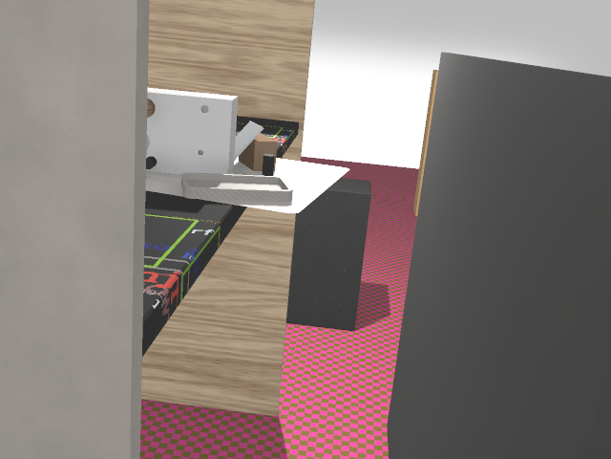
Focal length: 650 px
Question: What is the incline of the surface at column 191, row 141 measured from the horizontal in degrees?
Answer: 90

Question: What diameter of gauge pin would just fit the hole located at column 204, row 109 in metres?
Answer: 0.010

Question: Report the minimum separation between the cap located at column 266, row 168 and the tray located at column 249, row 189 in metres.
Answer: 0.048

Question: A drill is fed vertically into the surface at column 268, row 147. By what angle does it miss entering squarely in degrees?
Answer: 90

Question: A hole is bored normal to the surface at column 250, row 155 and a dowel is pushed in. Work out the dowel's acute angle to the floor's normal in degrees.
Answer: 89

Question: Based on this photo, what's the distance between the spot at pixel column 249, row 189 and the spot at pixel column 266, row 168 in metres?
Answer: 0.136

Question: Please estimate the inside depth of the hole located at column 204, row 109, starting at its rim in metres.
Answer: 0.007

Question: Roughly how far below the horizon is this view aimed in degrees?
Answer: 17

